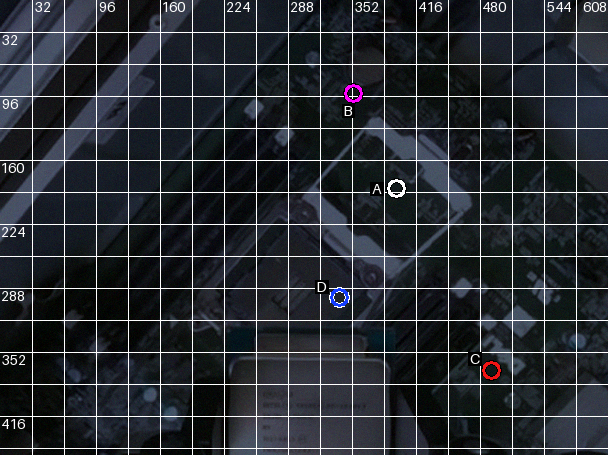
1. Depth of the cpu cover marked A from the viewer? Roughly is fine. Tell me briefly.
Around 12in.
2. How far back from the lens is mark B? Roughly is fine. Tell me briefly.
Somewhere near 12in.
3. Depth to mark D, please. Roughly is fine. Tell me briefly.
Around 12in.
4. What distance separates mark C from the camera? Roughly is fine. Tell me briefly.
12in, roughly.
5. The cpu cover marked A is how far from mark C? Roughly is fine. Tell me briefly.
About 4in.
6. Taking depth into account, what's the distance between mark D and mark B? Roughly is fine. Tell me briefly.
Roughly 4in in a straight line.
